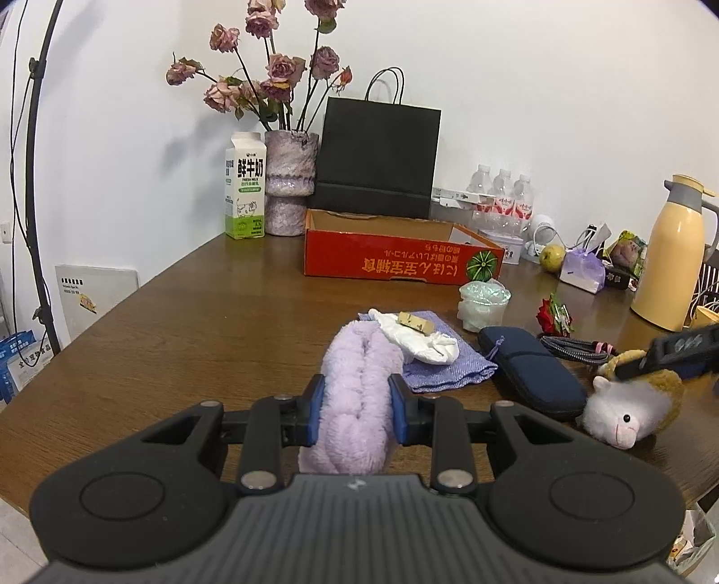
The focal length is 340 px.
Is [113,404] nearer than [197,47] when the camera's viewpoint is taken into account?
Yes

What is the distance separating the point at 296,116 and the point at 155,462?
855 mm

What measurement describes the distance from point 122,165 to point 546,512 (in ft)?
3.657

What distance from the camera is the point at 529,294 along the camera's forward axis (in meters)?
0.551

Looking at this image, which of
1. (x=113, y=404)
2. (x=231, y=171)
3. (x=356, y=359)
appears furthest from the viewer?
(x=231, y=171)

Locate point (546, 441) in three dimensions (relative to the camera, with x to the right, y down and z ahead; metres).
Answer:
(0.052, 0.039, 0.076)

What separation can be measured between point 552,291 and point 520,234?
27.5 centimetres

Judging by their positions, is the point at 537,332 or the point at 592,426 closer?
the point at 592,426

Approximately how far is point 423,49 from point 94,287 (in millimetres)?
1250

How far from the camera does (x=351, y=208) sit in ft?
2.371

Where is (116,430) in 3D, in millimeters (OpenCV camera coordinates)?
(-170, 92, 177)

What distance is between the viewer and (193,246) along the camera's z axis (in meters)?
0.862

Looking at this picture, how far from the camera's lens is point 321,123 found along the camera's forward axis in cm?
72.2

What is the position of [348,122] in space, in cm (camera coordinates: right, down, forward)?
(-2.1, -38.5, 65.7)

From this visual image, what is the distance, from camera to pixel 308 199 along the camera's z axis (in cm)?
73.3

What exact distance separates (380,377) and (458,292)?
0.393 m

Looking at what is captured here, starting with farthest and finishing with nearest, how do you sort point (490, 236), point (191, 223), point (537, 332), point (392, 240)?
point (191, 223), point (490, 236), point (392, 240), point (537, 332)

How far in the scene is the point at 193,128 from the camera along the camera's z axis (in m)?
0.738

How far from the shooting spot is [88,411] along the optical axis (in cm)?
18.3

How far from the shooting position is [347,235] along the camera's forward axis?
0.482 metres

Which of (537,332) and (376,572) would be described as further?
(537,332)

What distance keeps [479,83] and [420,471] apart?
0.895 meters

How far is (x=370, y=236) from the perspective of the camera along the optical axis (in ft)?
1.598
